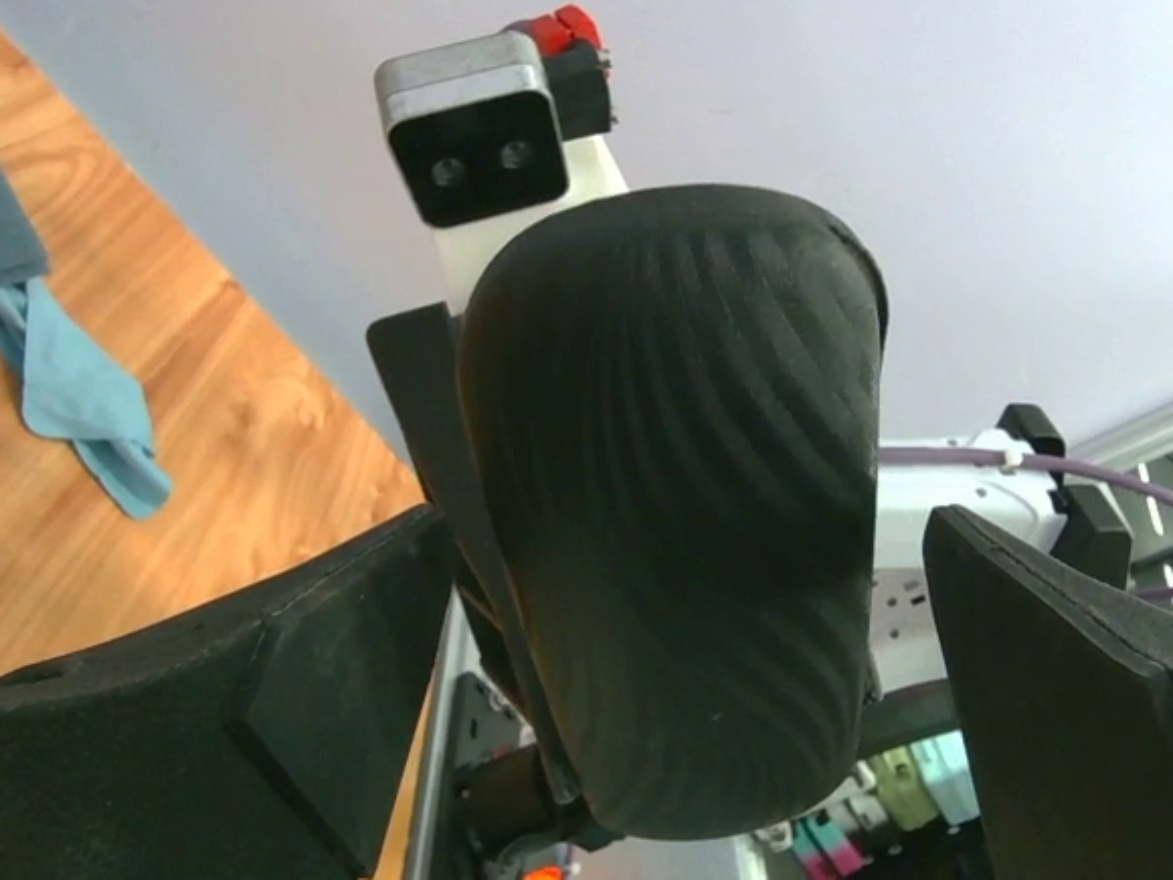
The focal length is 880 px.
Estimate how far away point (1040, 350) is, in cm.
78.4
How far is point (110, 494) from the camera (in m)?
0.415
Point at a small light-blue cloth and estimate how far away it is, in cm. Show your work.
Pixel: (83, 403)
Edge pixels: (33, 432), (112, 360)
Apparent span = sqrt((112 - 33)**2 + (432 - 360)**2) = 107 px
Actual span ~ 5.1 cm
Distance = focal length * actual span / apparent span = 880 * 5.1 / 107 = 41.9 cm
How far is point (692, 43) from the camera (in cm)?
60.5
